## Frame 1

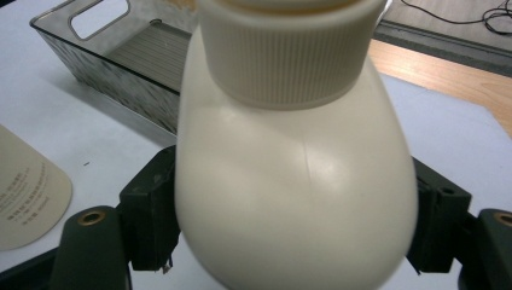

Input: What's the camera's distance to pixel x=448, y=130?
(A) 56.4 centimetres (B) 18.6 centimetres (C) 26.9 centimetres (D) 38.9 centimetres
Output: (C) 26.9 centimetres
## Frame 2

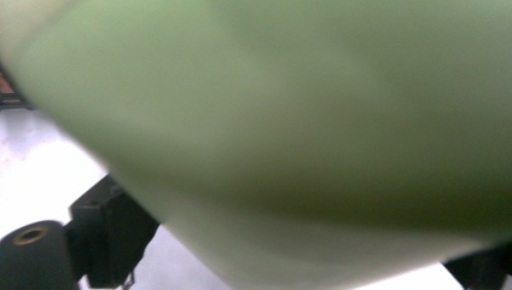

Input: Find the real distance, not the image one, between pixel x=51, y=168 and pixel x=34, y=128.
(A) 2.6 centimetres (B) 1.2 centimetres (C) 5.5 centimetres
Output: (C) 5.5 centimetres
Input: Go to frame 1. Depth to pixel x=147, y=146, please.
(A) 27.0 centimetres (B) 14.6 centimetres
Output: (A) 27.0 centimetres
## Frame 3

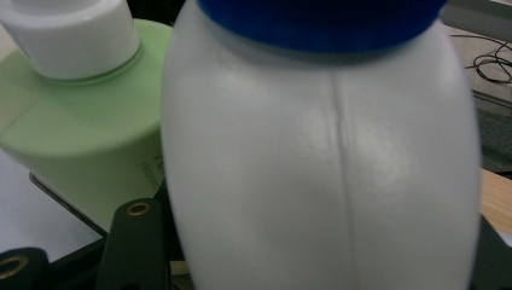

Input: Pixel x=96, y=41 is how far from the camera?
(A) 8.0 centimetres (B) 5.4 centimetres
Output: (A) 8.0 centimetres
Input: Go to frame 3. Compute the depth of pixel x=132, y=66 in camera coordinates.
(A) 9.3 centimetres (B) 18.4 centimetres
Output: (A) 9.3 centimetres
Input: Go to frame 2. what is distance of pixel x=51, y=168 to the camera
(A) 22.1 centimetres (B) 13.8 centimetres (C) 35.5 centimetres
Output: (A) 22.1 centimetres
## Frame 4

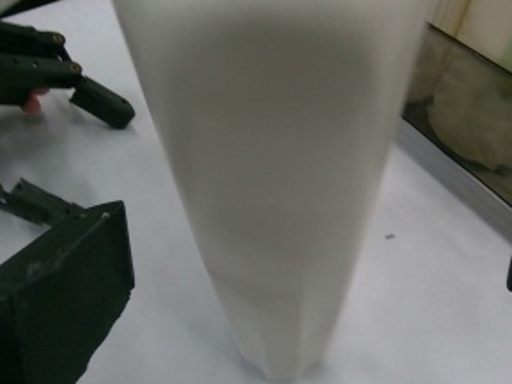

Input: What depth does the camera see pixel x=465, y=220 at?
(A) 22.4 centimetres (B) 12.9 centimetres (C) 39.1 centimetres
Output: (A) 22.4 centimetres
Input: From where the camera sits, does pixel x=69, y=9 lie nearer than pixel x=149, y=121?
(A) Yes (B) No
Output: (B) No
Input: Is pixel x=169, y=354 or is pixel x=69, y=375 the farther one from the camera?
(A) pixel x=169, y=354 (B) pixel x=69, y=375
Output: (A) pixel x=169, y=354
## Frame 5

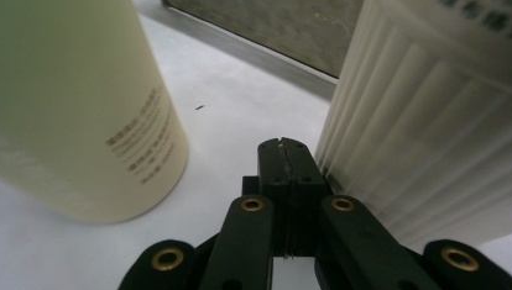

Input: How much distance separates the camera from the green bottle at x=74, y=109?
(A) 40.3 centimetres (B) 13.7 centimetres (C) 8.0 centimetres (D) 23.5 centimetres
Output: (C) 8.0 centimetres
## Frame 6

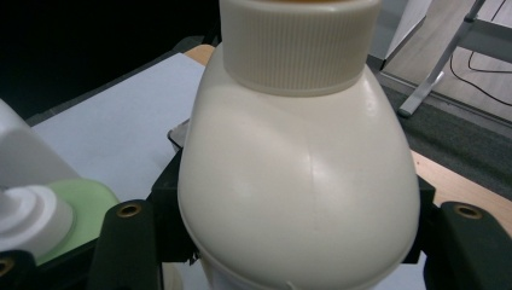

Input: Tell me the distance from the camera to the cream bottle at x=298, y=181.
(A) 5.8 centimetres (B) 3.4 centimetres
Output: (A) 5.8 centimetres
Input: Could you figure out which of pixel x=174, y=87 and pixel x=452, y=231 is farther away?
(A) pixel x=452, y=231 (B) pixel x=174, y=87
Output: (B) pixel x=174, y=87
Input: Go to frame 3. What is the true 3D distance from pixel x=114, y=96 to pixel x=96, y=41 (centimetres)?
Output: 1.7 centimetres
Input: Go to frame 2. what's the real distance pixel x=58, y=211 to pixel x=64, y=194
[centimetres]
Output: 1.3 centimetres
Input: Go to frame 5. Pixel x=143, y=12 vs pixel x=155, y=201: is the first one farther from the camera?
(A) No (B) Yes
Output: (B) Yes
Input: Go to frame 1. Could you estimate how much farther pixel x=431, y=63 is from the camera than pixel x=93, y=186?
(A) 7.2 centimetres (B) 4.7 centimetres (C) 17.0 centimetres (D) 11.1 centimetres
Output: (D) 11.1 centimetres
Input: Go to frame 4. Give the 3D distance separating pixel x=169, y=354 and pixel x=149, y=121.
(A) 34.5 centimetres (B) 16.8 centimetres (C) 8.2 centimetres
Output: (B) 16.8 centimetres
